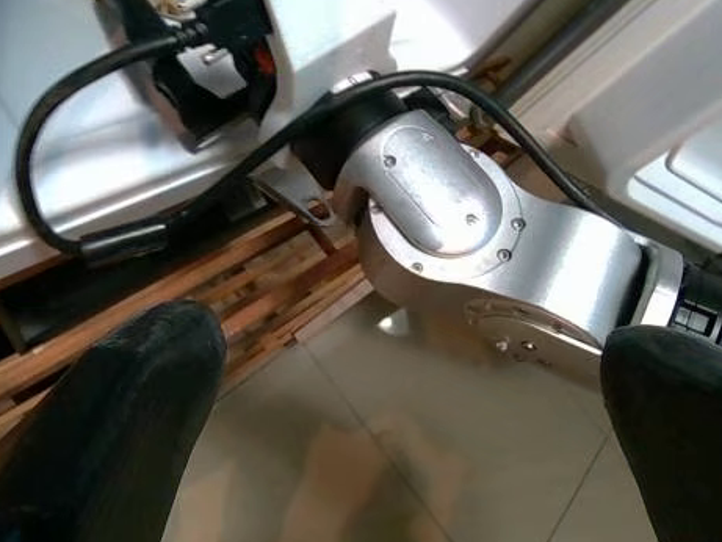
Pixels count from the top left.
How much distance separates the camera from pixel 461,41?
[A] 32.7 inches
[B] 17.1 inches
[C] 8.9 inches
[D] 62.5 inches
[B] 17.1 inches
For my depth test, please say which of pixel 680,362 and pixel 686,66 is the farther object.
[A] pixel 680,362
[B] pixel 686,66
[B] pixel 686,66
Of pixel 127,129 and pixel 691,373, which has the smaller depth?
[A] pixel 691,373
[B] pixel 127,129
[A] pixel 691,373
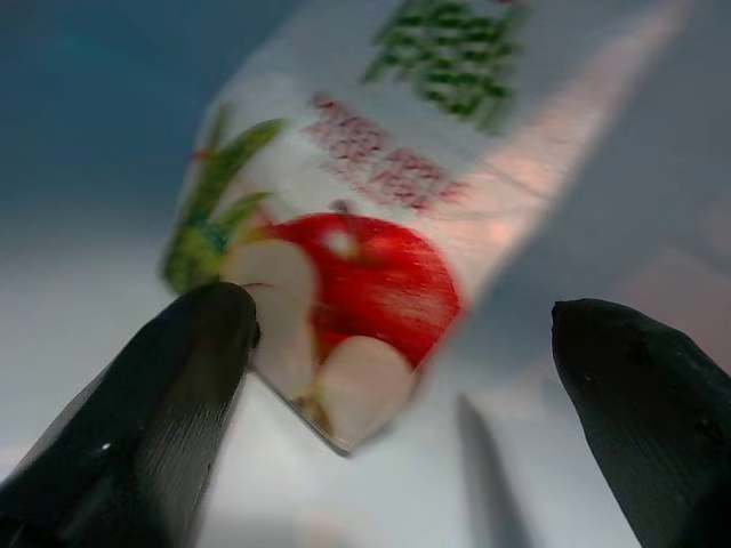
How much distance separates the camera from pixel 440,317?
[A] 6.7 inches
[B] 3.9 inches
[B] 3.9 inches
For my depth test, please say which of pixel 487,515 and pixel 623,367 is the farther object.
[A] pixel 487,515
[B] pixel 623,367
[A] pixel 487,515
Of pixel 254,227 and pixel 235,339, which has the smaller depth?
[A] pixel 235,339
[B] pixel 254,227
[A] pixel 235,339
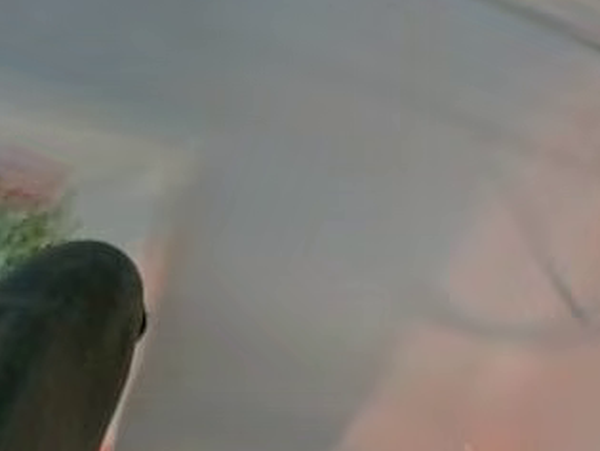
How much distance separates the camera from pixel 8,415?
[A] 2.5 inches
[B] 1.5 inches
[A] 2.5 inches
